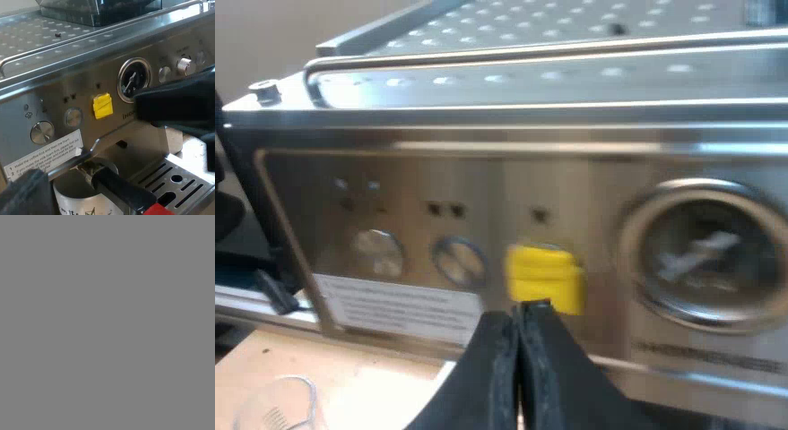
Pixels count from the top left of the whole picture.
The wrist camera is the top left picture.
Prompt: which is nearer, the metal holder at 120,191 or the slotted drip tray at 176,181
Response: Looks like the metal holder.

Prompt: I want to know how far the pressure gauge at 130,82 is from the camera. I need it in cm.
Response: Looks like 30.1 centimetres.

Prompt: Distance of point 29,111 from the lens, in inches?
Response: Looks like 9.4 inches.

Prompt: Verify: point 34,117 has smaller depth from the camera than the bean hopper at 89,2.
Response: yes

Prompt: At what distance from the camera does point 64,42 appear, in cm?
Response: The depth is 29.2 centimetres.

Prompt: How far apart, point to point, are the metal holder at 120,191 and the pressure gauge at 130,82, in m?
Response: Approximately 0.104 metres.

